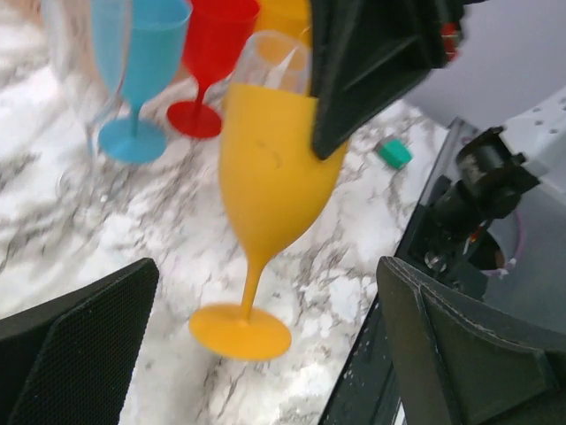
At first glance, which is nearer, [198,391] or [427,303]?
[427,303]

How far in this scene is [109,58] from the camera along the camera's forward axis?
0.28 m

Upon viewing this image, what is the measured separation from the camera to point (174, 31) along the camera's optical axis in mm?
326

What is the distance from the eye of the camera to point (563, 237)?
0.64 metres

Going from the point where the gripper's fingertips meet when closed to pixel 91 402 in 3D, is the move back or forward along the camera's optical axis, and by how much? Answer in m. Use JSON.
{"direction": "back", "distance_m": 0.052}

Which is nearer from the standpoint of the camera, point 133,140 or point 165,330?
point 165,330

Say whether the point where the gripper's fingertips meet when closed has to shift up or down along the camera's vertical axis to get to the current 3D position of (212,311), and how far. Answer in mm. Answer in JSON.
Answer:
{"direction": "down", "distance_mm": 51}

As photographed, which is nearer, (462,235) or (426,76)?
(426,76)

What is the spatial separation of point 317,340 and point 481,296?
24.9cm

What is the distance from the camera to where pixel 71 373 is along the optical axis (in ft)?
0.29

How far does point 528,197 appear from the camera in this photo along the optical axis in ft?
2.24

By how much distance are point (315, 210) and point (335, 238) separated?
23.6 cm

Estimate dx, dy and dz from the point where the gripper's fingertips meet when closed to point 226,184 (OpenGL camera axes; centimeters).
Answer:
(-2.8, 3.8, -8.6)

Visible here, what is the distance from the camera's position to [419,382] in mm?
104

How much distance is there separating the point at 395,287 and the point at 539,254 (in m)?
0.59

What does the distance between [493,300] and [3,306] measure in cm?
53.9

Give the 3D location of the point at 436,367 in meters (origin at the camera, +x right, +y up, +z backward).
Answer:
(0.038, -0.038, -0.093)

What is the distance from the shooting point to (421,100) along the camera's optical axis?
781 mm

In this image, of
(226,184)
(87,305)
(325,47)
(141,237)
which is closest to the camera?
(87,305)

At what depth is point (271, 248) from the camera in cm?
24.5

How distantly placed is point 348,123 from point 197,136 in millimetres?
315

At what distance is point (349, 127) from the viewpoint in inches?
8.45

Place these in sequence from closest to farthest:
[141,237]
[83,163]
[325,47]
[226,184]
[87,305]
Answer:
[87,305]
[325,47]
[226,184]
[141,237]
[83,163]

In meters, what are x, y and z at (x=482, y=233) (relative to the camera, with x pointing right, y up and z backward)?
(0.300, -0.031, -0.571)

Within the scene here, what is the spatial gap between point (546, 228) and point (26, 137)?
764 mm

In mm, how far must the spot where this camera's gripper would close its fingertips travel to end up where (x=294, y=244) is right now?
293

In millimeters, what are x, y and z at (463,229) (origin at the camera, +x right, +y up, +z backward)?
(246, -24, -517)
